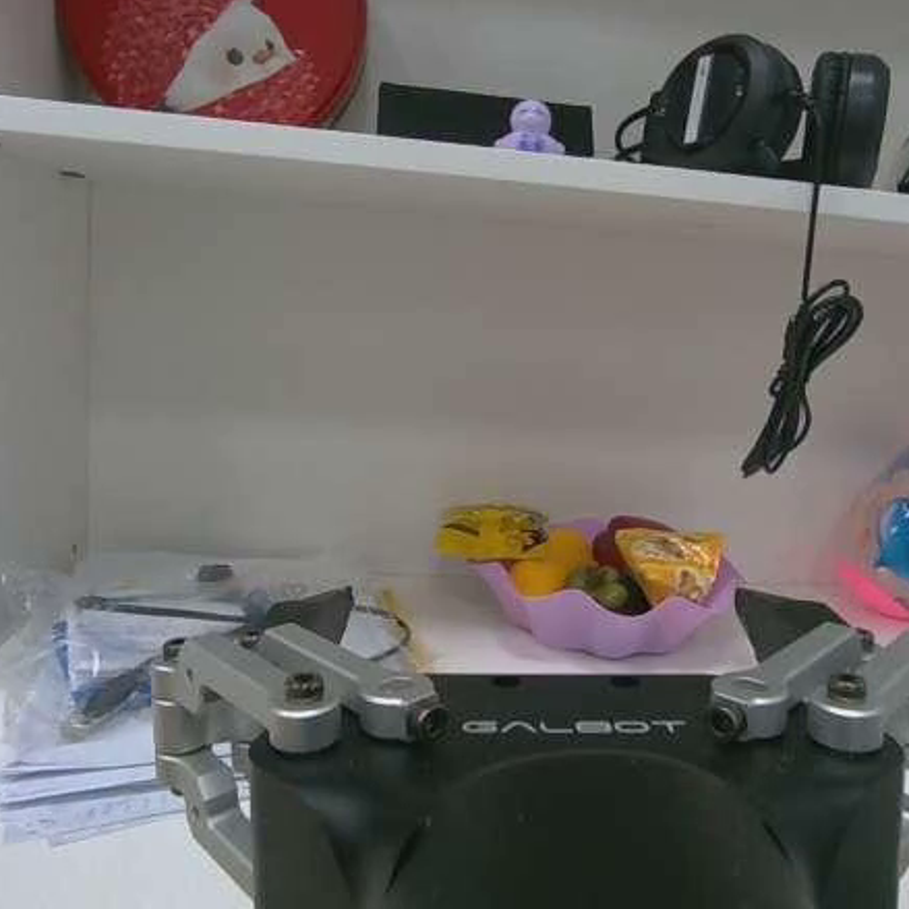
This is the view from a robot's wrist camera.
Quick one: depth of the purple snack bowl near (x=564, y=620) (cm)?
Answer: 57.5 cm
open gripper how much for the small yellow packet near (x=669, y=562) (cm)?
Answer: 6.6 cm
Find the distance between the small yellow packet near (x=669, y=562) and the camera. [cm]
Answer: 59.4 cm
